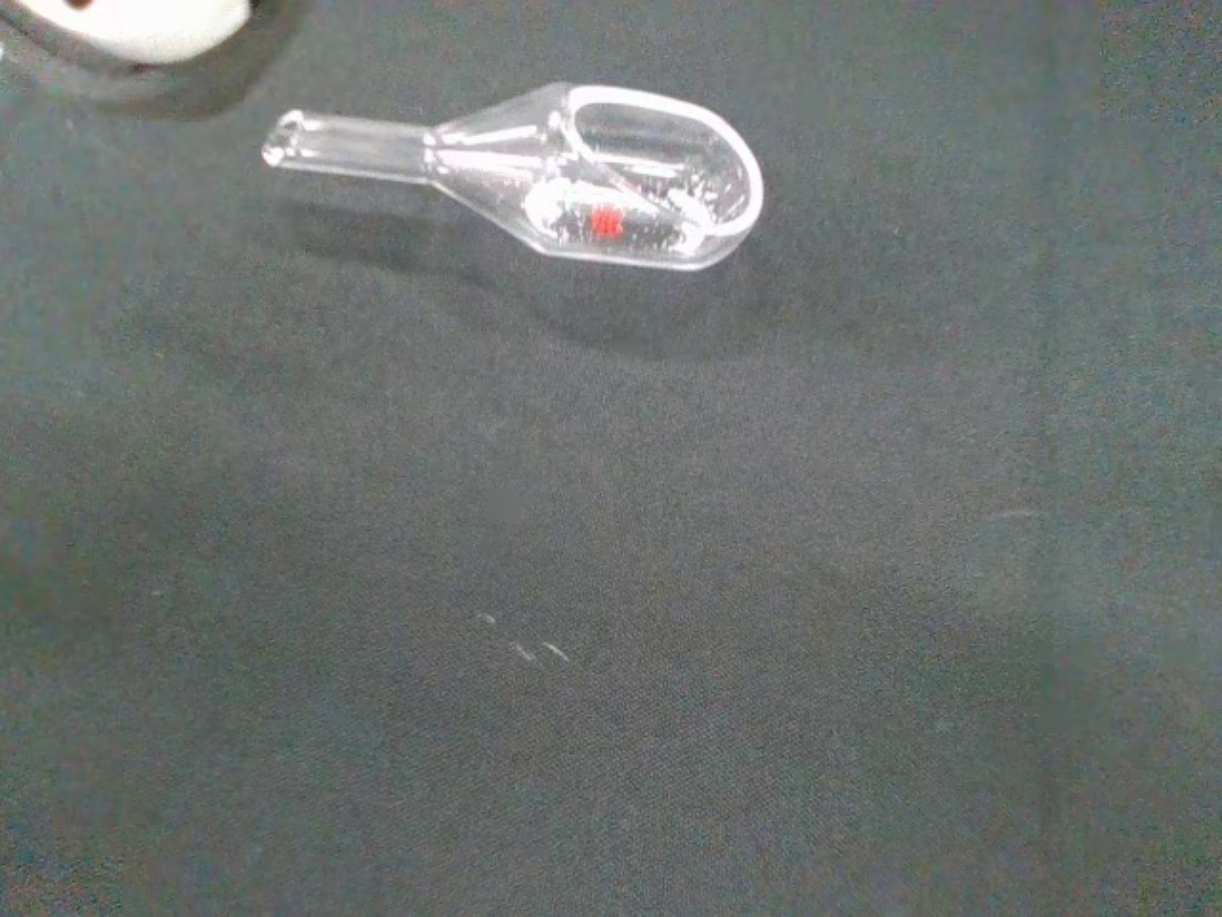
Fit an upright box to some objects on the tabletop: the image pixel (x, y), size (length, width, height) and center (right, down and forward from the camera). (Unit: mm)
- clear glass scoop: [579, 172]; [109, 31, 28]; [-20, -65, 260] mm

